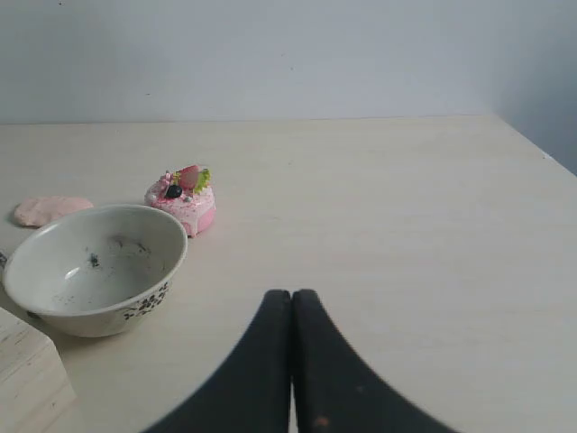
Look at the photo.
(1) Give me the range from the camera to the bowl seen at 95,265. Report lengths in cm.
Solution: 37.4 cm
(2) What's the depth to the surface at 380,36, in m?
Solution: 0.625 m
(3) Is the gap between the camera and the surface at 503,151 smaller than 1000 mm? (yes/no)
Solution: yes
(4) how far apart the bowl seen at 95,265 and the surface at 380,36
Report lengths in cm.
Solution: 47.8 cm
